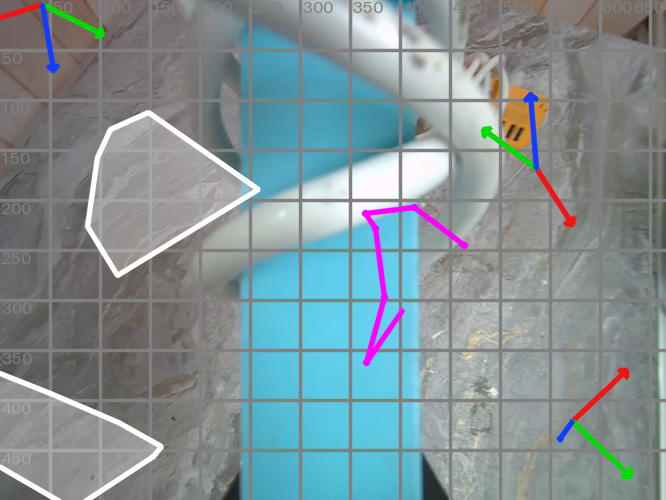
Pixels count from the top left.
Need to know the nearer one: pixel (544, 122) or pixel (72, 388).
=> pixel (72, 388)
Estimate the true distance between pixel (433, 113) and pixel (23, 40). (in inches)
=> about 19.3 inches
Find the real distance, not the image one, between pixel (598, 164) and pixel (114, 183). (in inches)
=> about 21.6 inches
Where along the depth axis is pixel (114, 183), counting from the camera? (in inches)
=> about 12.0 inches
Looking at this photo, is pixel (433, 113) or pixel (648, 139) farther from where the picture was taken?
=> pixel (648, 139)
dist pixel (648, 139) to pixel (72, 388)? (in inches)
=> about 26.2 inches
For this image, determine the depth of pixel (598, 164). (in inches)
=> about 12.9 inches
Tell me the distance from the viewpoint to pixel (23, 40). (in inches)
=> about 12.4 inches
